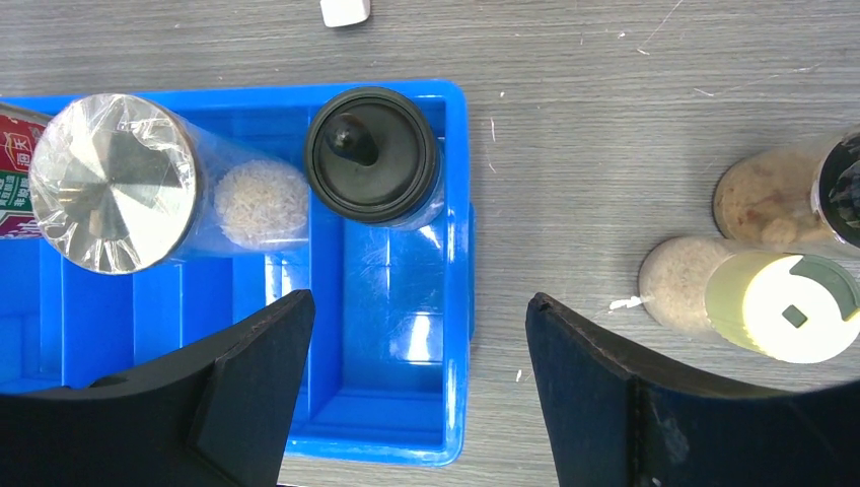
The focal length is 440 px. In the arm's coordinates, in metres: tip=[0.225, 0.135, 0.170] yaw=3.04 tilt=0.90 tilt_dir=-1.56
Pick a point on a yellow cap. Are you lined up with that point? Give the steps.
Yellow cap: at (780, 296)
Spot straight below the gripper: (439, 286)
Gap right in the picture ≈ 0.148 m
Gap up in the picture ≈ -0.002 m
Picture right, in the arm's axes = (cos(yaw), sin(yaw)) = (cos(3.04), sin(3.04)) = (-0.995, 0.101)
Picture up, in the arm's axes = (-sin(yaw), cos(yaw)) = (-0.101, -0.995)
Move = gap right * picture right + gap up * picture up = 0.148 * (-0.995, 0.101) + (-0.002) * (-0.101, -0.995) = (-0.147, 0.017) m
Goal = tip + move = (0.225, 0.135) + (-0.147, 0.017) = (0.078, 0.152) m
Distance to move = sqrt((-0.147)^2 + 0.017^2) = 0.148 m
Lined up (within 0.02 m)? 0.148 >= 0.02, so no
